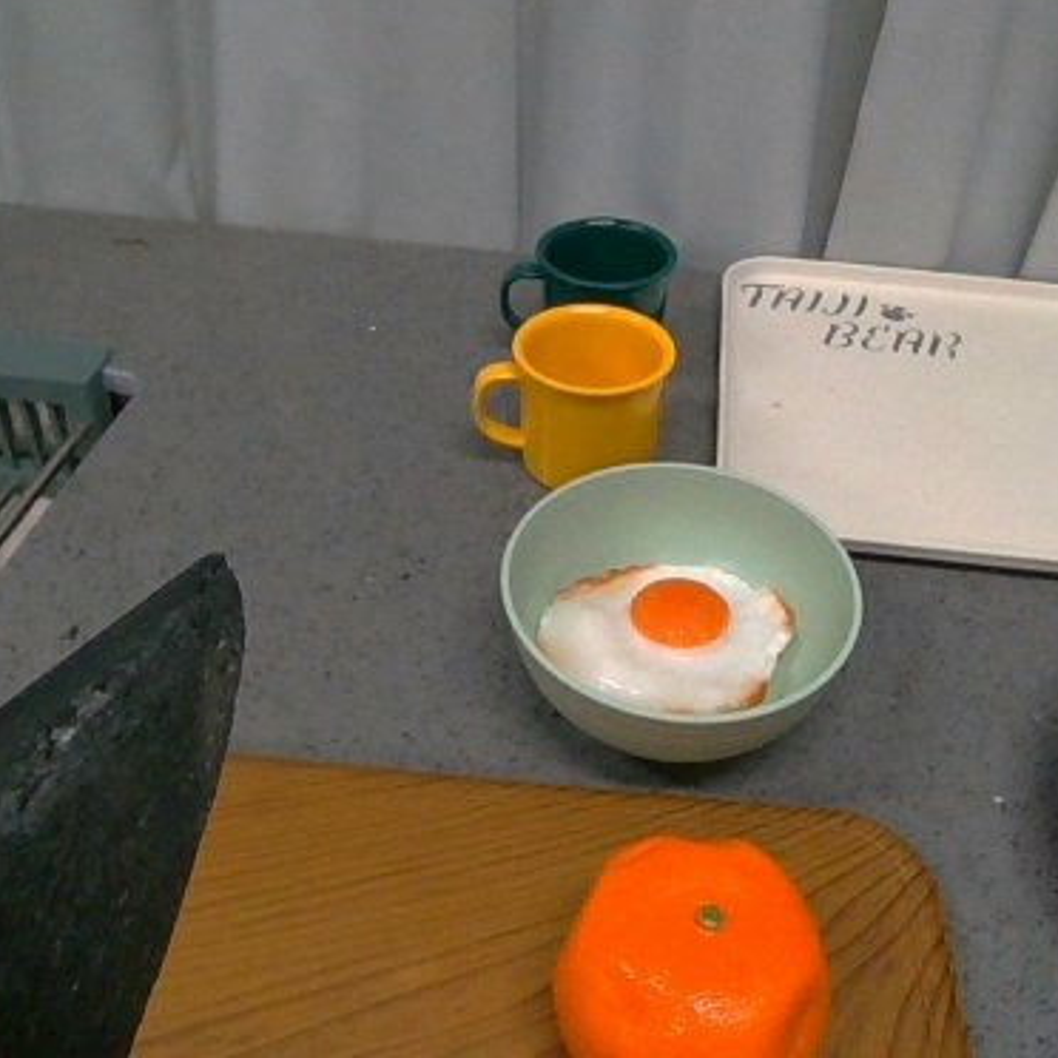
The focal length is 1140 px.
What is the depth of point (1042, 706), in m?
0.459
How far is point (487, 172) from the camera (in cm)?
73.7
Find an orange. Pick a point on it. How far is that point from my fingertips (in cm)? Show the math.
Where the fingertips would meet: pixel (716, 598), depth ≈ 10.2 cm
Orange: pixel (692, 951), depth ≈ 29.3 cm
Ahead = object depth − fingertip depth = 29.3 − 10.2 = 19.1 cm
Right of the fingertips ≈ 1.3 cm
Down from the fingertips ≈ 12.7 cm
Distance = √(ahead² + right² + down²) = √(19.1² + 1.3² + 12.7²) = 23.0 cm
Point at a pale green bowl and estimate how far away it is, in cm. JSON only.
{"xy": [675, 735], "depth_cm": 37.6}
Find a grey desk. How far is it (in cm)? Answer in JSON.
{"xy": [291, 459], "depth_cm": 56.7}
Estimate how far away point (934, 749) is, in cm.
43.8
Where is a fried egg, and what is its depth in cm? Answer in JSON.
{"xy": [675, 635], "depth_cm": 44.2}
